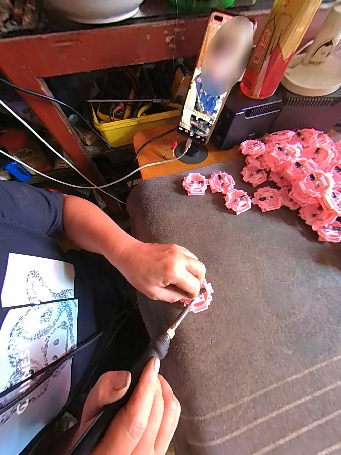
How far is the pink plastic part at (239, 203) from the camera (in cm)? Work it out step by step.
Edge pixels: (225, 201), (251, 201)
Real span across the view ≈ 5.7 cm
Span in the image = 251 - 225 = 26 px
Focal length ≈ 150 px
Depth = focal length * real span / span in the image = 150 * 5.7 / 26 = 32.9 cm
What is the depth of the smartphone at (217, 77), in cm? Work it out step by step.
Edge pixels: (237, 15), (199, 143)
Real span across the view ≈ 24.3 cm
Span in the image = sqrt((237 - 199)^2 + (143 - 15)^2) = 134 px
Depth = focal length * real span / span in the image = 150 * 24.3 / 134 = 27.2 cm
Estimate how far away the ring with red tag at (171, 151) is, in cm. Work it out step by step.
Edge pixels: (175, 141), (171, 159)
Real span across the view ≈ 4.4 cm
Span in the image = sqrt((175 - 171)^2 + (159 - 141)^2) = 18 px
Depth = focal length * real span / span in the image = 150 * 4.4 / 18 = 36.7 cm
